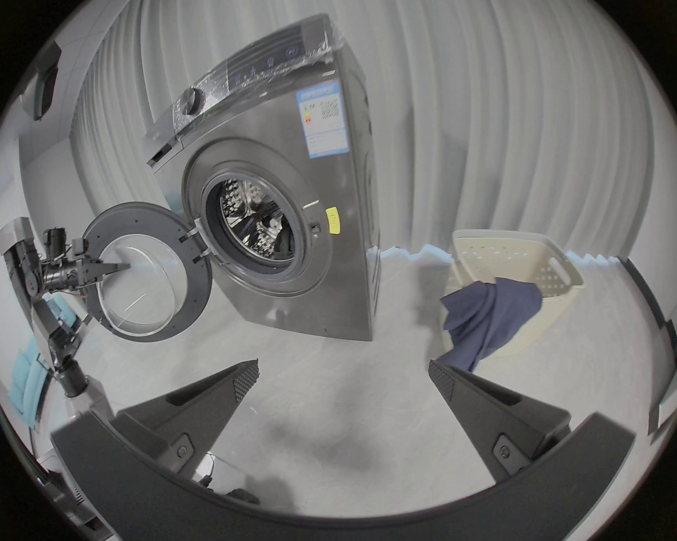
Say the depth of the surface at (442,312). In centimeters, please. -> 59.6
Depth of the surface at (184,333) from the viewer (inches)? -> 31.3
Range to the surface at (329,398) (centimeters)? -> 51.0
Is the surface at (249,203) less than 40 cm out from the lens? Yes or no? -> No
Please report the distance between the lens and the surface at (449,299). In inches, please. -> 15.2
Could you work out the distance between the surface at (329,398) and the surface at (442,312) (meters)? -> 0.486
